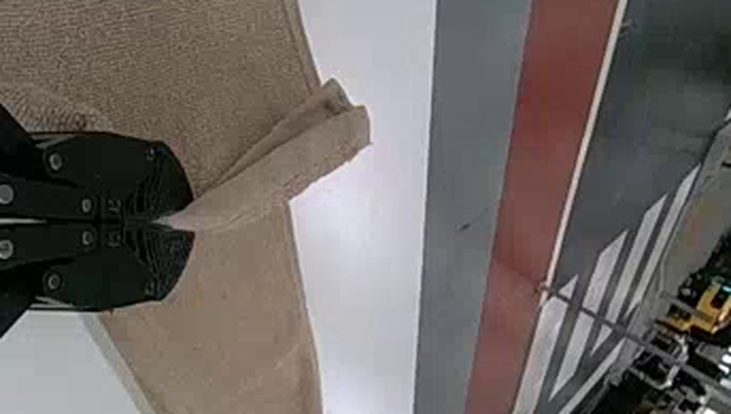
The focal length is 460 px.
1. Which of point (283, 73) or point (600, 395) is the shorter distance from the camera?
point (283, 73)
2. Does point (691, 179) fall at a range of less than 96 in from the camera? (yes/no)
No.
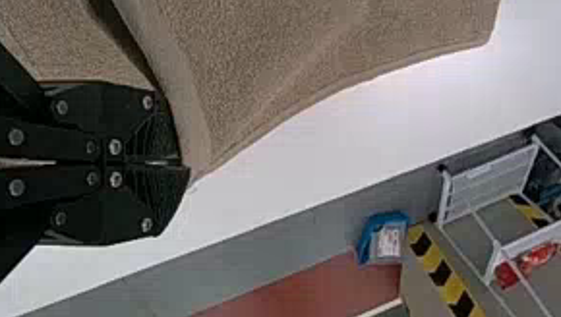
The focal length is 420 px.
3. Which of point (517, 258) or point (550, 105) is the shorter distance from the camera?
point (550, 105)
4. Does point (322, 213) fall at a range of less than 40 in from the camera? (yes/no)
No.
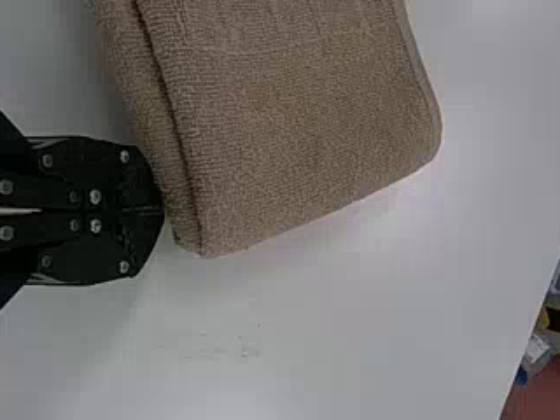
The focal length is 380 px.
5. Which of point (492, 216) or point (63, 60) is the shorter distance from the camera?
point (63, 60)
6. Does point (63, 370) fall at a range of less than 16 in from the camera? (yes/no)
Yes.
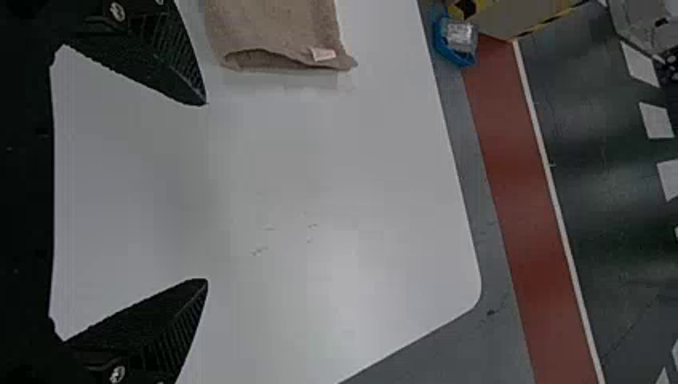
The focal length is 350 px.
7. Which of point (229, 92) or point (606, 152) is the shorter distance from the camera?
point (229, 92)
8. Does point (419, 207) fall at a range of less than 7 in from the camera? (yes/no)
No.
